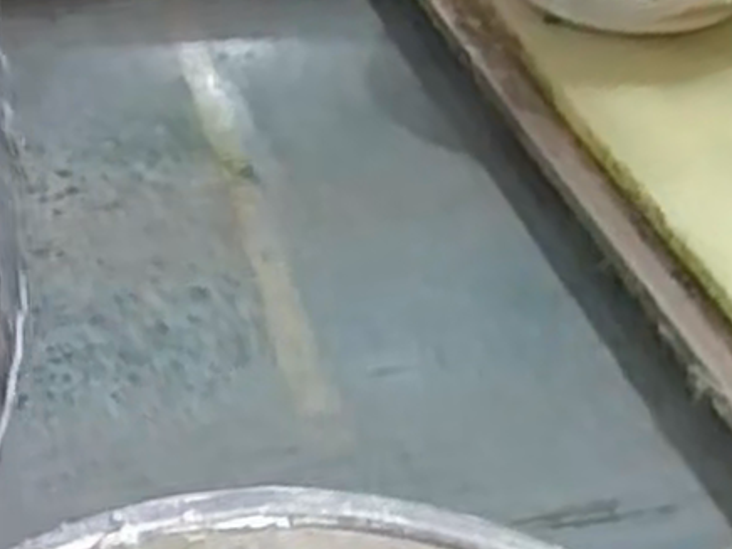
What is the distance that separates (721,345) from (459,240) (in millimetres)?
199

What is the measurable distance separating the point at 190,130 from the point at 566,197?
28.2 cm

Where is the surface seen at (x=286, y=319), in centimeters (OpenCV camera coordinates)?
(-5.0, 2.8, 80.9)

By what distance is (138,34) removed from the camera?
1123 mm

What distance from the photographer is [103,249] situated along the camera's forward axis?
0.860 m

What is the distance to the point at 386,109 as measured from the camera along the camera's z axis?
1.020 meters

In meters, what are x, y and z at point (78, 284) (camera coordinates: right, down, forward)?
(-0.185, 0.006, 0.833)

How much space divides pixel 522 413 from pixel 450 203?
21.7 centimetres

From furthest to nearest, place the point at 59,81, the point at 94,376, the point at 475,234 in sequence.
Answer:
the point at 59,81
the point at 475,234
the point at 94,376

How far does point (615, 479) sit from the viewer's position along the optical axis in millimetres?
730

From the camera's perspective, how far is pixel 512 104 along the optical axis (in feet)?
3.222

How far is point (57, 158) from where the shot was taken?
3.069 ft

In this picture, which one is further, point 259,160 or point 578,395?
point 259,160

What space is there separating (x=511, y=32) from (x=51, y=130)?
35.2 cm

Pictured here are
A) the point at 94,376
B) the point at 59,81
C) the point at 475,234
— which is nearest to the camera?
the point at 94,376

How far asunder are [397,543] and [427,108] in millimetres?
584

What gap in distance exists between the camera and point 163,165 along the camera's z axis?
3.126ft

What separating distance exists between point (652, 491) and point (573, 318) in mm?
142

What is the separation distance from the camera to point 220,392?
2.513 ft

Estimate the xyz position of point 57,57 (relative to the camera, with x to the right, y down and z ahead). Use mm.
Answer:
(-255, -180, 1075)

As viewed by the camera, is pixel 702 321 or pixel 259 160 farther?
pixel 259 160

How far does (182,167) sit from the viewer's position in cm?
95.4

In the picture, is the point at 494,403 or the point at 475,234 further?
the point at 475,234
